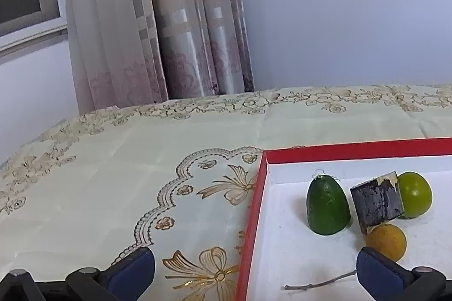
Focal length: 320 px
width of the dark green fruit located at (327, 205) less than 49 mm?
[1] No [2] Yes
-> 2
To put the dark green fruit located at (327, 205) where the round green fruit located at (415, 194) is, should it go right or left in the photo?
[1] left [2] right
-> 2
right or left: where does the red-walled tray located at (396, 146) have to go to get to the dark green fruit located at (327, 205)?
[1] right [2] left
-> 2
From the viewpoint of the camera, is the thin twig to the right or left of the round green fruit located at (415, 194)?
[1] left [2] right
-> 1
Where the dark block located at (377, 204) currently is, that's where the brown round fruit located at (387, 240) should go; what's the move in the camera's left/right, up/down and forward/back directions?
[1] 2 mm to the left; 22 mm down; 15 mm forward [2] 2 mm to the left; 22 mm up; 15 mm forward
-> 2
